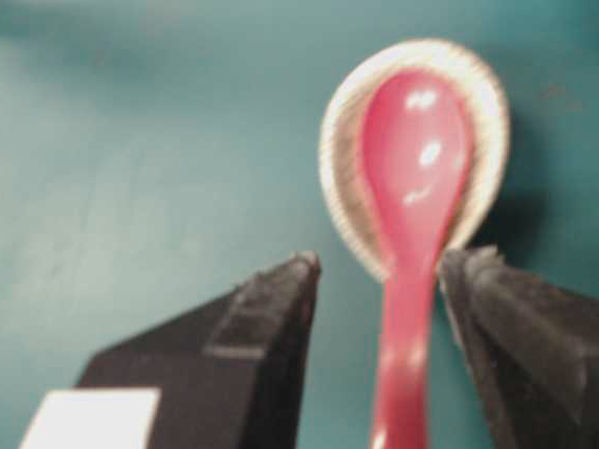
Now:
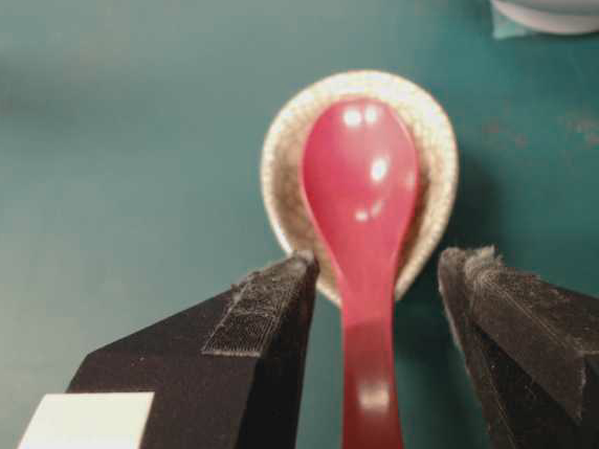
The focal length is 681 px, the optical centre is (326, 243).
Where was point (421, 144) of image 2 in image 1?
[472, 120]
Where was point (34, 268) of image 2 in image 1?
[126, 219]
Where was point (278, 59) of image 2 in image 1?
[344, 10]
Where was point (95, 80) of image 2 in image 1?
[173, 30]
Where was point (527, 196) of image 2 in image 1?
[576, 167]
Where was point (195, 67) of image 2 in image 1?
[265, 18]
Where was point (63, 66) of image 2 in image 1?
[143, 15]
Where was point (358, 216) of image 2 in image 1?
[409, 192]
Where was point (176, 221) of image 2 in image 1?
[248, 179]
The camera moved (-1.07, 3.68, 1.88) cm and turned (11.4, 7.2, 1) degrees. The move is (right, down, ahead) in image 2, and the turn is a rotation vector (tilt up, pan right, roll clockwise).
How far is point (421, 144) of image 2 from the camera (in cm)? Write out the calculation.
Match in image 1: (472, 120)
Lens distortion: small
With the camera's turn undone = (472, 120) rotated by (-11.4, -7.2, -1) degrees = (382, 256)
Disparity in y = 256 - 144 = 112 px
Pixels from centre = 256 - 243 = 13 px
Depth = (focal length × move down - pixels from centre × move ahead) / disparity = (681 × 3.68 - 13 × 1.88) / 112 = (2506.08 - 24.44) / 112 = 2481.64 / 112 = 22.2 cm
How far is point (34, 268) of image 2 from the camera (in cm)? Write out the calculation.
Match in image 1: (126, 219)
Lens distortion: small
With the camera's turn undone = (126, 219) rotated by (-11.4, -7.2, -1) degrees = (26, 362)
Disparity in y = 362 - 268 = 94 px
Pixels from centre = 362 - 243 = 119 px
Depth = (focal length × move down - pixels from centre × move ahead) / disparity = (681 × 3.68 - 119 × 1.88) / 94 = (2506.08 - 223.72) / 94 = 2282.36 / 94 = 24.3 cm
